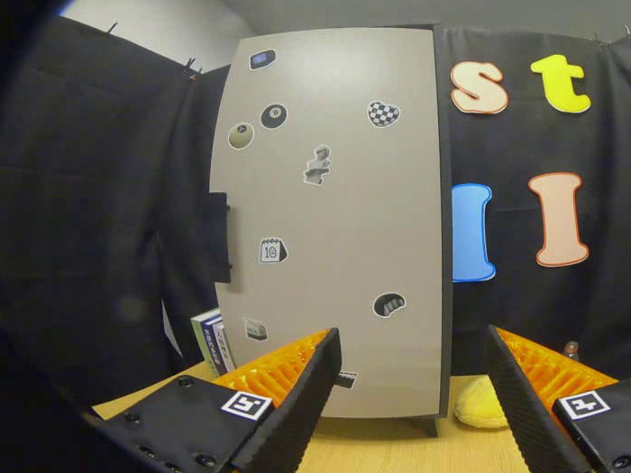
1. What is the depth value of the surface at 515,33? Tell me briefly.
58.8cm or so.
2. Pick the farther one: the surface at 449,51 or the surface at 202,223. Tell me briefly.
My answer is the surface at 202,223.
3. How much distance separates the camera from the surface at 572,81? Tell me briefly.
Estimated at 51.3cm.
